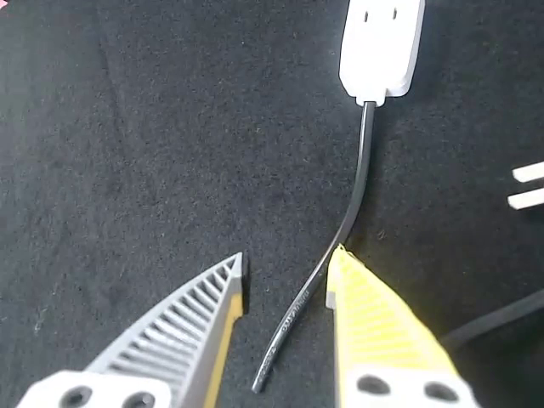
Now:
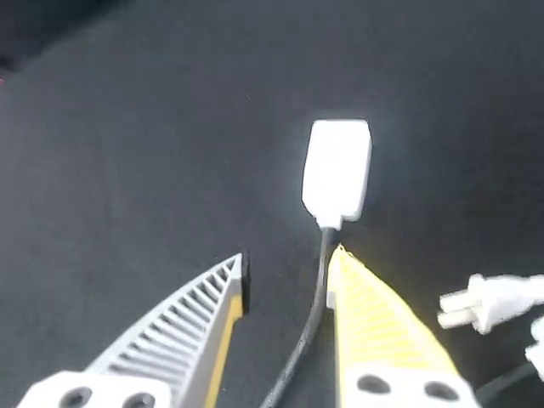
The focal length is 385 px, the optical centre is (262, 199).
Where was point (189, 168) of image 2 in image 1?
[209, 52]
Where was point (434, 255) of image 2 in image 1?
[507, 126]
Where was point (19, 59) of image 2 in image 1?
out of view
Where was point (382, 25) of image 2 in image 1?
out of view
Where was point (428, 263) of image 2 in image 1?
[499, 135]
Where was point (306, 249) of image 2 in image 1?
[341, 130]
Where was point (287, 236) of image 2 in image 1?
[319, 117]
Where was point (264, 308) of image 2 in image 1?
[289, 198]
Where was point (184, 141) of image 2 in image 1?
[204, 23]
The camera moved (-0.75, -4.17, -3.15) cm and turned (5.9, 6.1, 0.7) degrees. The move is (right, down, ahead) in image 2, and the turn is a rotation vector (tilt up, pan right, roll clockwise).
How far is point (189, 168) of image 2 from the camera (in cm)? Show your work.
In image 1: (209, 52)
Lens distortion: small
With the camera's turn undone = (209, 52) rotated by (-5.9, -6.1, -0.7) degrees = (167, 94)
Parallax in y = 94 − 168 = -74 px
Pixels from centre = 94 − 199 = -105 px
Depth = (focal length × move down − pixels from centre × move ahead) / parallax = (385 × (-4.17) − (-105) × (-3.15)) / (-74) = (-1605.45 − 330.75) / (-74) = -1936.2 / (-74) = 26.2 cm
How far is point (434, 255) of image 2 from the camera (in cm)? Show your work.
In image 1: (507, 126)
Lens distortion: small
With the camera's turn undone = (507, 126) rotated by (-5.9, -6.1, -0.7) degrees = (449, 167)
Parallax in y = 167 − 255 = -88 px
Pixels from centre = 167 − 199 = -32 px
Depth = (focal length × move down − pixels from centre × move ahead) / parallax = (385 × (-4.17) − (-32) × (-3.15)) / (-88) = (-1605.45 − 100.8) / (-88) = -1706.25 / (-88) = 19.4 cm
